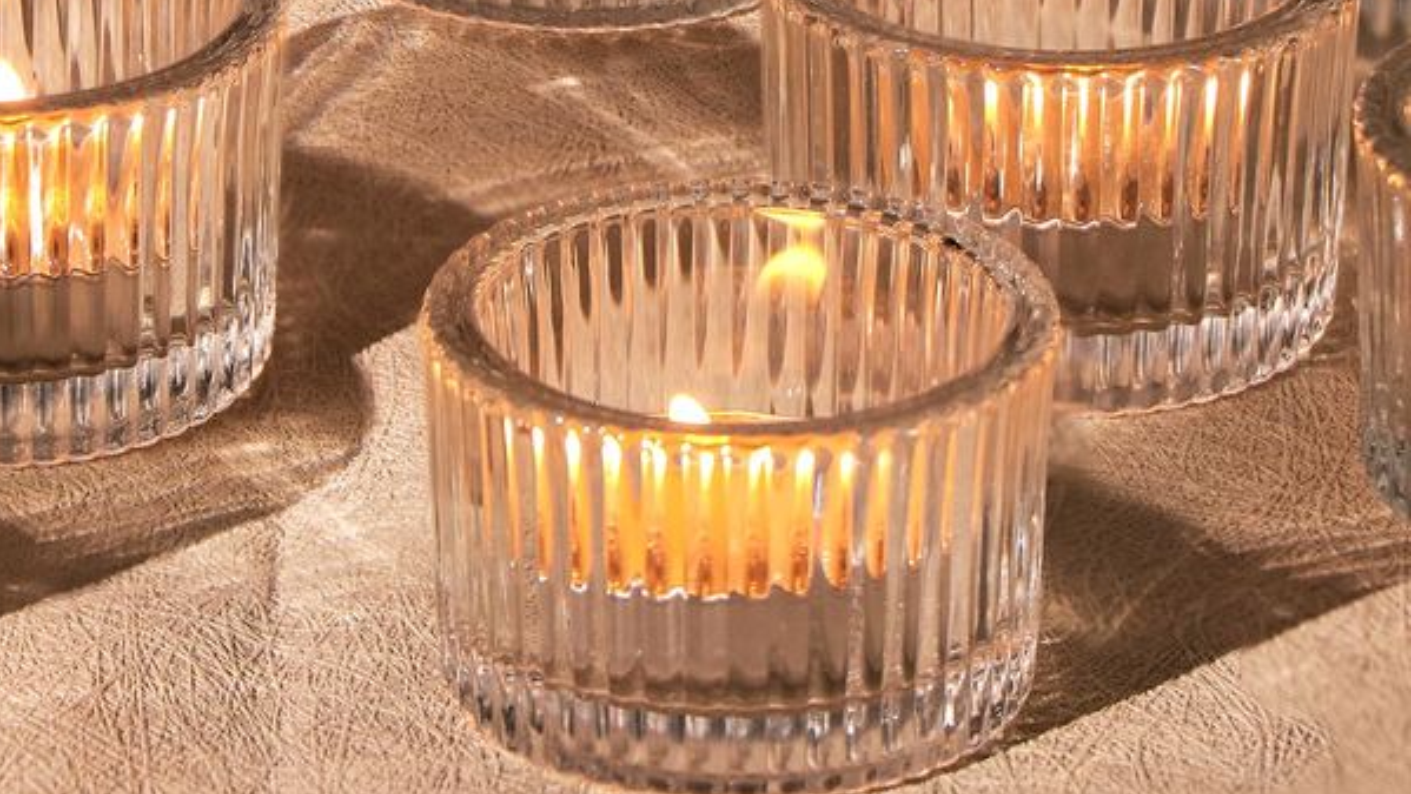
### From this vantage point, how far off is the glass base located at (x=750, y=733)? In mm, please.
561 millimetres

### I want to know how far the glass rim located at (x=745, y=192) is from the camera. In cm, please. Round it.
59 centimetres

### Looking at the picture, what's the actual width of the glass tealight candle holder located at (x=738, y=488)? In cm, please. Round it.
5 centimetres

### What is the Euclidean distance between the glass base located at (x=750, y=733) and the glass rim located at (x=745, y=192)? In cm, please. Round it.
5 centimetres

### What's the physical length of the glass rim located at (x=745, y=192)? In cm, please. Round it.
5 centimetres

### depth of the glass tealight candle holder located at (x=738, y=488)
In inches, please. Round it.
22 inches

